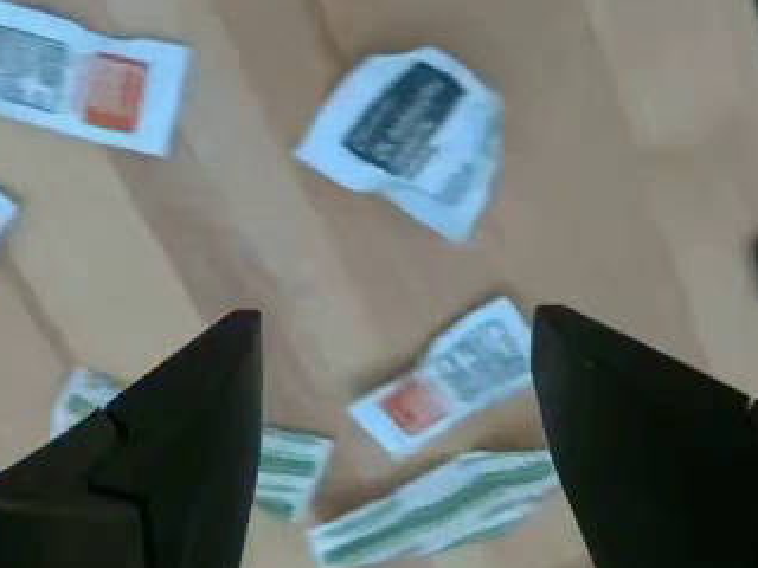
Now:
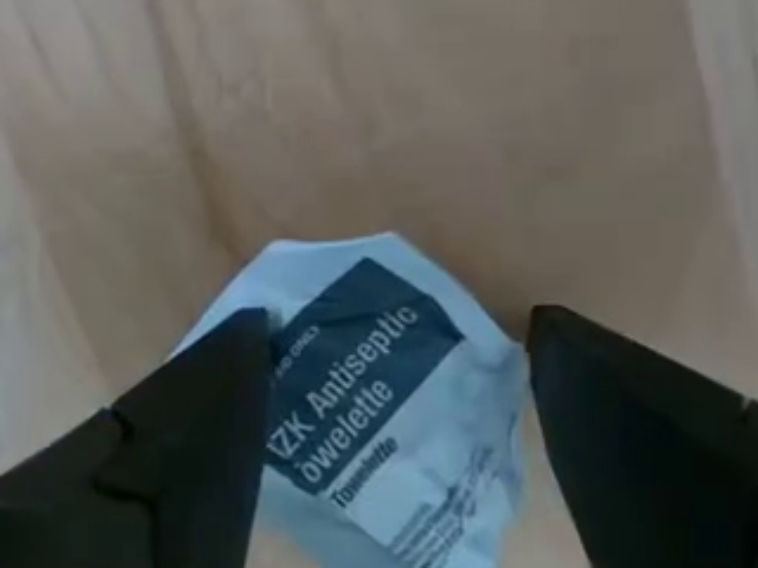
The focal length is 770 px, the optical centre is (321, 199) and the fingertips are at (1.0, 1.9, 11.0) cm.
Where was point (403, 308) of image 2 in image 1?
[435, 81]
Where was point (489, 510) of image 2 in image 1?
[484, 169]
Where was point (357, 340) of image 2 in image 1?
[411, 101]
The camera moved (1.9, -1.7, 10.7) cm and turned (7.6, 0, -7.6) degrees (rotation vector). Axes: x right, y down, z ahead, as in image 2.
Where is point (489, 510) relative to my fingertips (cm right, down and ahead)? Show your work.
Match in image 1: (484, 169)
Lens distortion: small
Corrected for the turn = (484, 169) rotated by (-7.6, 0, 7.6) degrees = (481, 293)
Disparity in y = 293 - 510 = -217 px
Pixels from centre = 293 - 199 = 94 px
Depth = (focal length · move down - pixels from centre · move ahead) / disparity = (770 · (-1.7) - 94 · 10.7) / (-217) = (-1309 - 1005.8) / (-217) = -2314.8 / (-217) = 10.7 cm
Right of the camera = (x - centre x) · depth / focal length = (489 - 321) · 10.7 / 770 = 2.3 cm
Down from the camera = (y - centre y) · depth / focal length = (510 - 199) · 10.7 / 770 = 4.3 cm
From the fingertips = (right, down, depth) - fingertips = (2.3, 4.3, 10.7) - (1.0, 1.9, 11.0) = (1.3, 2.4, -0.3) cm
Between the fingers? no
